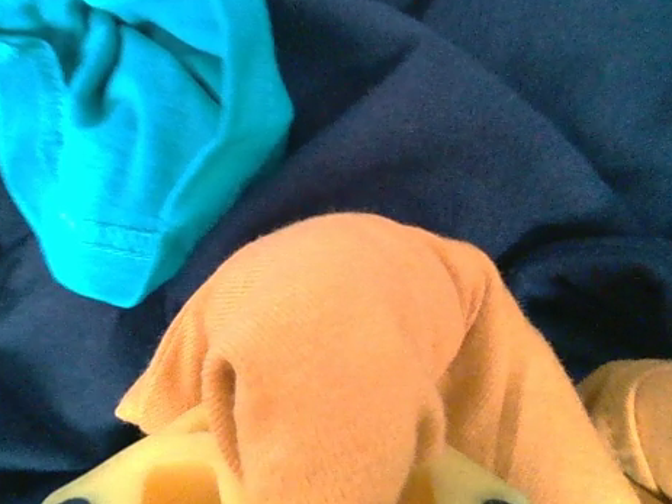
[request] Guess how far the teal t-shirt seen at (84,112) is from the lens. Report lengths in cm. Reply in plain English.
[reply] The teal t-shirt seen at (84,112) sits 12.3 cm from the camera.
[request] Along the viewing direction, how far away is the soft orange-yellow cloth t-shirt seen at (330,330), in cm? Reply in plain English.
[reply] From the lens, the soft orange-yellow cloth t-shirt seen at (330,330) is about 6.4 cm away.
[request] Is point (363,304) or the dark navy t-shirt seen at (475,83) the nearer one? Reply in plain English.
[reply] Weighing point (363,304) against the dark navy t-shirt seen at (475,83) for camera distance, the nearer is point (363,304).
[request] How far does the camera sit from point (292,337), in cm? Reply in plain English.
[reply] In this image, the depth of point (292,337) is roughly 6.2 cm.
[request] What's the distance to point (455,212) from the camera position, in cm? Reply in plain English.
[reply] Point (455,212) is at a depth of 12.4 cm.
